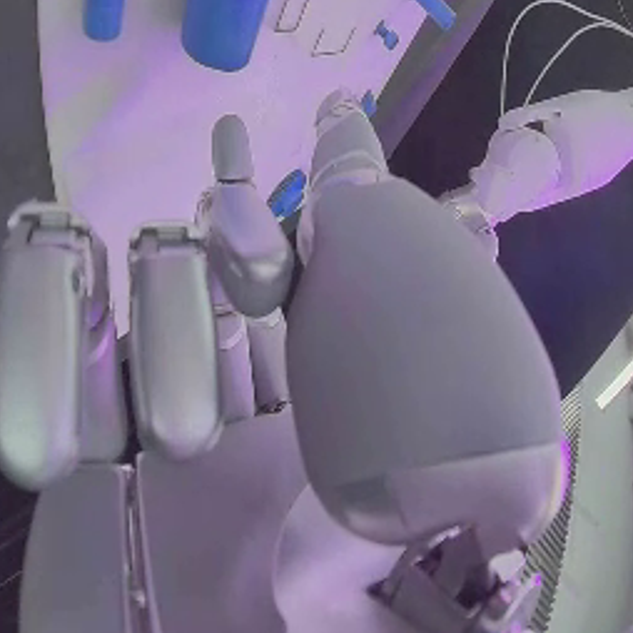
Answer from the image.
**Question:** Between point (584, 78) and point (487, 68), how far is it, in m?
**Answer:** 0.234 meters

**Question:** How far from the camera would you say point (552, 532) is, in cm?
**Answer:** 135.3 centimeters

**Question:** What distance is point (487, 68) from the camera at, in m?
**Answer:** 0.611 meters

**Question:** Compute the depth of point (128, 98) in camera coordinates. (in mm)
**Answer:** 123 millimeters

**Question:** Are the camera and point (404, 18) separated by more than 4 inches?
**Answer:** yes

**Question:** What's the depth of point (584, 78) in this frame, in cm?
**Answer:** 52.0 centimeters

